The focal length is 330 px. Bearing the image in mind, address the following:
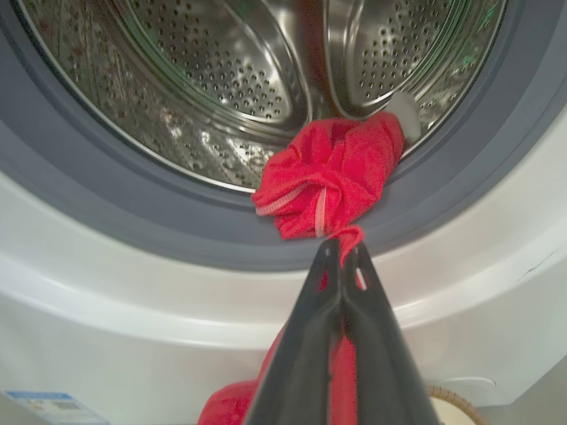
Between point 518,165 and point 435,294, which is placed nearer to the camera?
point 518,165

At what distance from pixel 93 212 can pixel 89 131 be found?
2.54 inches

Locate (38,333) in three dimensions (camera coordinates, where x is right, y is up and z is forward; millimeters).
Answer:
(-209, -105, 314)

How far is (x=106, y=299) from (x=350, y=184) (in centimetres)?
22.0

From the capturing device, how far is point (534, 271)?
0.761 feet

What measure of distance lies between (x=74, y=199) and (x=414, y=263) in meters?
0.24

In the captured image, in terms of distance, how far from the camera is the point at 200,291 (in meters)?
0.29

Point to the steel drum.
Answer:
(213,59)

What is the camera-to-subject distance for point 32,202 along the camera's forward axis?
23.7 centimetres

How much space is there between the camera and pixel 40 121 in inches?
9.05

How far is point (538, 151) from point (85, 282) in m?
0.34

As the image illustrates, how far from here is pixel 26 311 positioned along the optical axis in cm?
29.0

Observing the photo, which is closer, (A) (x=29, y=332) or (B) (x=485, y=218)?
(B) (x=485, y=218)

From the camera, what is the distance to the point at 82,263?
27.3 cm

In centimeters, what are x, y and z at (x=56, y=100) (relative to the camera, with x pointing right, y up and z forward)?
(-15.4, 7.7, 25.2)

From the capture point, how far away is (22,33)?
242 mm

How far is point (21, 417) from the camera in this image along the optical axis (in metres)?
0.48
